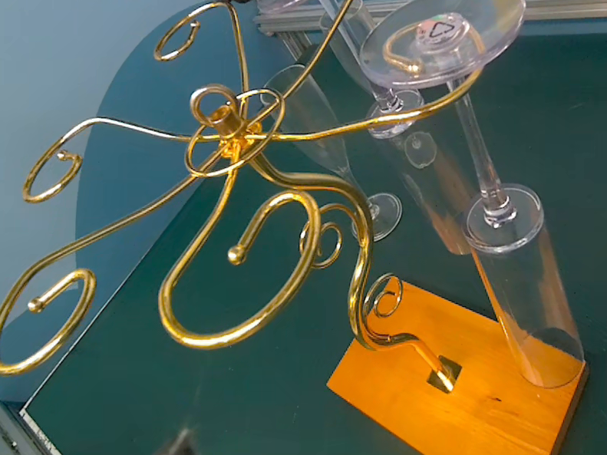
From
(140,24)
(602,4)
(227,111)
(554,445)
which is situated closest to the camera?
(227,111)

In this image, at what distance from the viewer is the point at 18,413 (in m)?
0.830

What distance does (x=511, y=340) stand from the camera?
1.087 ft

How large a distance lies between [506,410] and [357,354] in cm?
15.8

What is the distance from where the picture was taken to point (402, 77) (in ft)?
0.632

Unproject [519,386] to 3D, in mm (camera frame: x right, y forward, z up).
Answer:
(178, 411, -120)

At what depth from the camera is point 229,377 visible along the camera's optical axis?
63.1 centimetres

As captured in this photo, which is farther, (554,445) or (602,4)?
(602,4)

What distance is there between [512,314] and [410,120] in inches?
6.42

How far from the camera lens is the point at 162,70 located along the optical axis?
904 mm

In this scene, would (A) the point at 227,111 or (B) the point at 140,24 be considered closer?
(A) the point at 227,111

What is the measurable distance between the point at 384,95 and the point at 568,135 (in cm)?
41.7

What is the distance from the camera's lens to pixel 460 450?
41.8 cm

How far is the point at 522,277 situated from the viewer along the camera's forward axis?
0.267 m

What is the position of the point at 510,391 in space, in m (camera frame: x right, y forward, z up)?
(0.171, 0.413, -0.124)

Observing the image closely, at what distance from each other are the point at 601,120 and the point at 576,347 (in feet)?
1.008

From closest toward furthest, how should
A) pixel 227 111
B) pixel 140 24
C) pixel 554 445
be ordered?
1. pixel 227 111
2. pixel 554 445
3. pixel 140 24

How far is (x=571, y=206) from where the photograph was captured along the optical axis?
19.28 inches

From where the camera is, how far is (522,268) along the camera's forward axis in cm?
26.1

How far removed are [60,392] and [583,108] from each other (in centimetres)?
75.6

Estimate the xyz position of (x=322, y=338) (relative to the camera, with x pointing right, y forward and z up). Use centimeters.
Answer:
(2.7, 58.2, -10.9)

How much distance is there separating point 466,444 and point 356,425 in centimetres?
11.6
